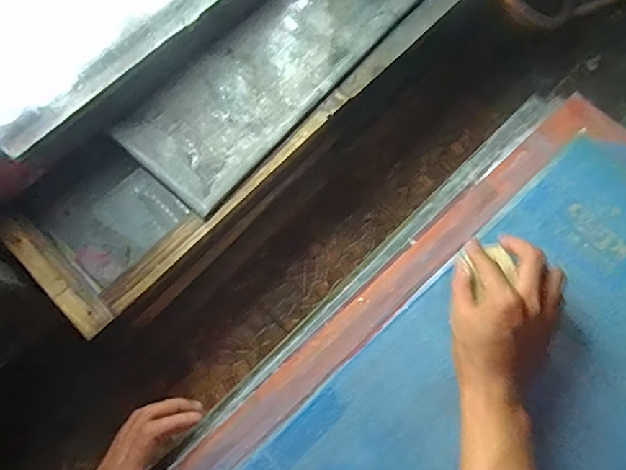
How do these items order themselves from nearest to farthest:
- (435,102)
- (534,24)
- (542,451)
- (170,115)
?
(542,451), (170,115), (534,24), (435,102)

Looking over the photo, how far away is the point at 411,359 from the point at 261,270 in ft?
0.75

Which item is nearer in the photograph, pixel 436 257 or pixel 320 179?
pixel 436 257

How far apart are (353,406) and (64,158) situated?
1.271ft

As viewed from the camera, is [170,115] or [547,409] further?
[170,115]

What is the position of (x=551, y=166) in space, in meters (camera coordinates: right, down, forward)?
(0.264, -0.076, 0.540)

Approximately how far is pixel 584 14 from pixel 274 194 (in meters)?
0.55

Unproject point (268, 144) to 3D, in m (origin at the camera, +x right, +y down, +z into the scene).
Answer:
(-0.047, -0.096, 0.519)

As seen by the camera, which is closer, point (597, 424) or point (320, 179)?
point (597, 424)

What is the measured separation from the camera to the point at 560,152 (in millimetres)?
545

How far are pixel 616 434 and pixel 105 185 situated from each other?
1.979 feet

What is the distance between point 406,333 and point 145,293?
259 mm

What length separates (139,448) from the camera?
17.77 inches

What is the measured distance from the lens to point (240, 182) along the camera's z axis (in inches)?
20.09

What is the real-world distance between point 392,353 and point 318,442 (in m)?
0.11

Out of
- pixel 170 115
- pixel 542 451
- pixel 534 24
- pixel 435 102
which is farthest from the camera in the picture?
pixel 435 102

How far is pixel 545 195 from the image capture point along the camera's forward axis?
53.1cm

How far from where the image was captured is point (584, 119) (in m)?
0.56

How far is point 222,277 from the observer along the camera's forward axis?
0.63m

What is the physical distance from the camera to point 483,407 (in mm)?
402

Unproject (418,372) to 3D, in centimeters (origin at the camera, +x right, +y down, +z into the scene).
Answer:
(10.2, 13.0, 48.9)

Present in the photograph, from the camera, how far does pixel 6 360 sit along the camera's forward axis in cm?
60.2

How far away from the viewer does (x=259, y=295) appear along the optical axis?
0.63 meters
